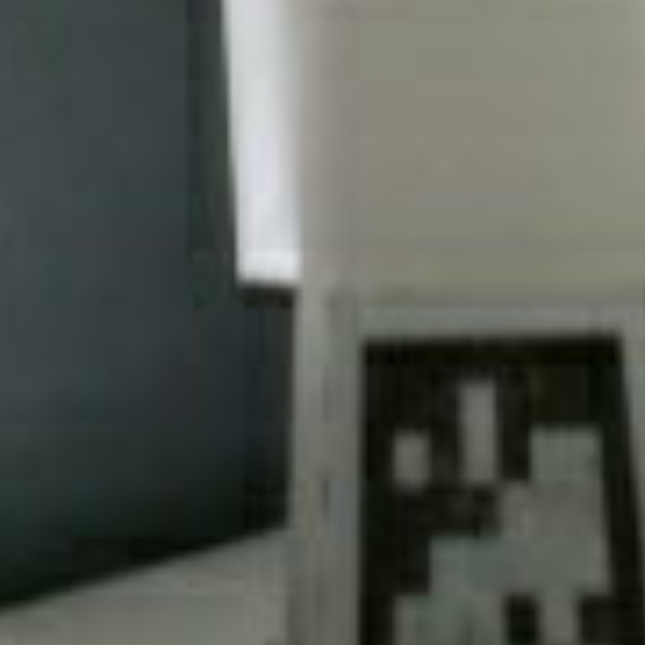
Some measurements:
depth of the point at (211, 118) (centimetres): 17.3
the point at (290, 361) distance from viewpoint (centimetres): 19.7
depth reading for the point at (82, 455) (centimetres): 21.5
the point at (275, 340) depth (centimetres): 19.5
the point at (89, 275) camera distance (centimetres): 19.3
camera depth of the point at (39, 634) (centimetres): 23.4
